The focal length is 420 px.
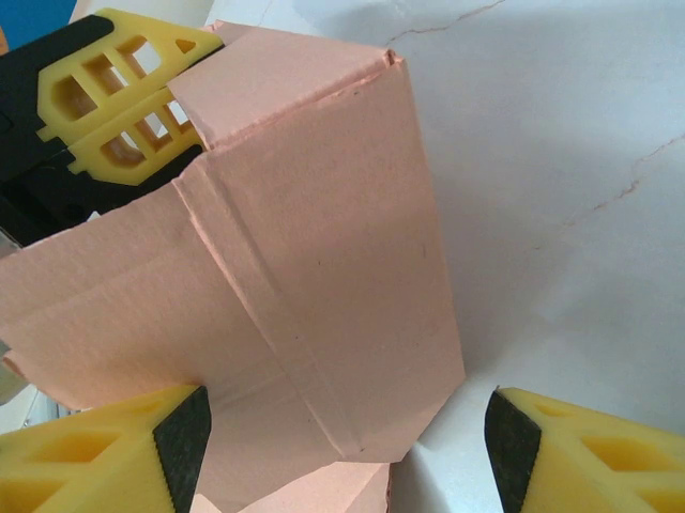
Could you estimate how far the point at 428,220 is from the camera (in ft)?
0.30

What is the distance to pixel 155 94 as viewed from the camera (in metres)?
0.13

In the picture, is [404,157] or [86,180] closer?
[404,157]

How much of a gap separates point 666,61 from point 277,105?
0.419 feet

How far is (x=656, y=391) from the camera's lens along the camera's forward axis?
0.349 ft

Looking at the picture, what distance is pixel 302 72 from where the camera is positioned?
0.268 feet

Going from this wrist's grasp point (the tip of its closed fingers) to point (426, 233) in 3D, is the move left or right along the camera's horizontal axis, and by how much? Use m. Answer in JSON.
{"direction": "right", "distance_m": 0.018}

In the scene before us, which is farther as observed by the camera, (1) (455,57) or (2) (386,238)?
(1) (455,57)

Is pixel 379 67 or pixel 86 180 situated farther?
pixel 86 180

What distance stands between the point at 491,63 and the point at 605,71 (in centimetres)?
4.8

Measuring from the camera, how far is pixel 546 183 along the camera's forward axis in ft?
0.47

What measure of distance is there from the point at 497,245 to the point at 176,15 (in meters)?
0.61

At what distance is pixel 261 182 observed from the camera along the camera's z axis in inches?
2.89

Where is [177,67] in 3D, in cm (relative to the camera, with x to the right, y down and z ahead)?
(-5.3, -6.1, 13.4)

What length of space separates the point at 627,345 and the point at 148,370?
0.12 m

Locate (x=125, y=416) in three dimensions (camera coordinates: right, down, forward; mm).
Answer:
(-39, 29, 75)

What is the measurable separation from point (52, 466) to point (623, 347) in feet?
0.43

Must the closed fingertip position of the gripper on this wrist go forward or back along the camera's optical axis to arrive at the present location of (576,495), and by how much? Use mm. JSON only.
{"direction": "back", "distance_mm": 34}

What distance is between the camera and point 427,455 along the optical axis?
147mm

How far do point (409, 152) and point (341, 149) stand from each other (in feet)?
0.04

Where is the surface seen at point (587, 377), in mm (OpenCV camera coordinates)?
(70, 35, 119)

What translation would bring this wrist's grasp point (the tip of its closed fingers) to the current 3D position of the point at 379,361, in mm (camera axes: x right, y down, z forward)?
(9, -6, 15)

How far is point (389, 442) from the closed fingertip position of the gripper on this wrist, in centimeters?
5.1

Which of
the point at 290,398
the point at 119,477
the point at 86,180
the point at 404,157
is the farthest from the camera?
the point at 86,180

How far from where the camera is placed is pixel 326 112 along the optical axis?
0.07m

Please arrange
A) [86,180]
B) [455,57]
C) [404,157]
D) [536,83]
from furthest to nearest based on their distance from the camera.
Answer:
[455,57] > [536,83] > [86,180] > [404,157]

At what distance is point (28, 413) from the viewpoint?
0.62 meters
